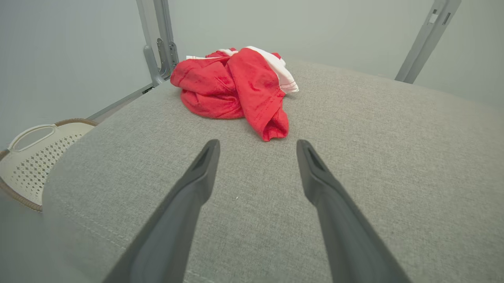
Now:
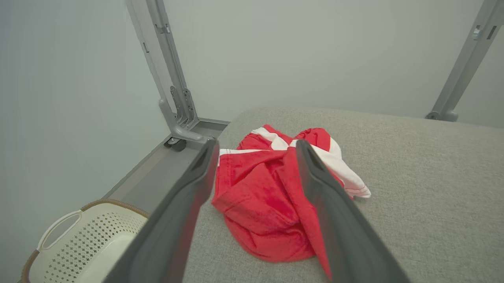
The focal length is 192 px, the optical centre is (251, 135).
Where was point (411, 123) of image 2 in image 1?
[356, 71]
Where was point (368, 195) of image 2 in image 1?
[296, 89]
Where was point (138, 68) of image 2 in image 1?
[128, 10]
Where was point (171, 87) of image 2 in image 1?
[158, 39]
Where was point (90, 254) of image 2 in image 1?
hidden
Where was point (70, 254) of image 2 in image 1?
[39, 164]
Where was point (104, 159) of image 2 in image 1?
[83, 88]
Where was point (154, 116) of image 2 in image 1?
[138, 62]
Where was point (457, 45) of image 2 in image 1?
[416, 26]
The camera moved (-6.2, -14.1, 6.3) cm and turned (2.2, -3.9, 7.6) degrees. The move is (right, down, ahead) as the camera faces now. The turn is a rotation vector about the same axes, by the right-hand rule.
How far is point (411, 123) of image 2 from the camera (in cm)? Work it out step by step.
Same point in image 1: (356, 71)
Lens distortion: small
With the camera's turn undone = (356, 71) rotated by (-2.2, 3.9, -7.6) degrees = (363, 62)
Shift in y = 62 - 123 = -61 px
Pixels from centre = 62 - 135 = -73 px
Depth = (focal length · move down - pixels from centre · move ahead) / shift = (192 · (-14.1) - (-73) · 6.3) / (-61) = (-2707.2 - (-459.9)) / (-61) = -2247.3 / (-61) = 36.8 cm
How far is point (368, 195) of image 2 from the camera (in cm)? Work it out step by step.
Same point in image 1: (296, 89)
Lens distortion: small
With the camera's turn undone = (296, 89) rotated by (-2.2, 3.9, -7.6) degrees = (303, 90)
Shift in y = 90 - 195 = -105 px
Pixels from centre = 90 - 135 = -45 px
Depth = (focal length · move down - pixels from centre · move ahead) / shift = (192 · (-14.1) - (-45) · 6.3) / (-105) = (-2707.2 - (-283.5)) / (-105) = -2423.7 / (-105) = 23.1 cm
